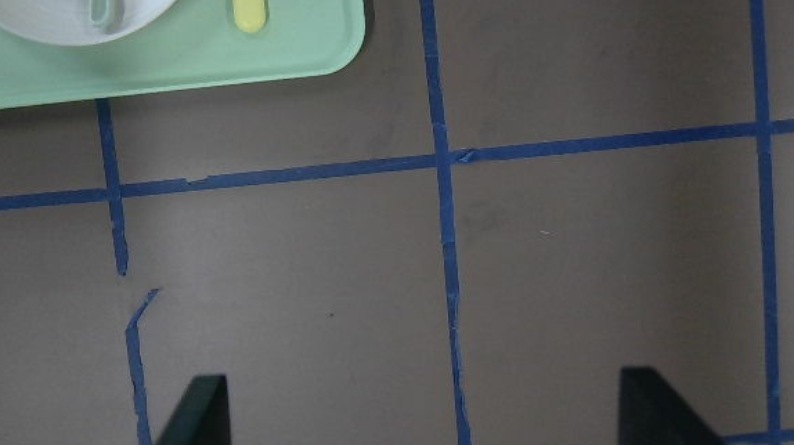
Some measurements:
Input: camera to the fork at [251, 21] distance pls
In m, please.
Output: 0.460 m
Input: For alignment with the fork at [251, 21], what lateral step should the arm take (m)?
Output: 0.102 m left
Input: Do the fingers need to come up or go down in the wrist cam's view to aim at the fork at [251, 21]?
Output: up
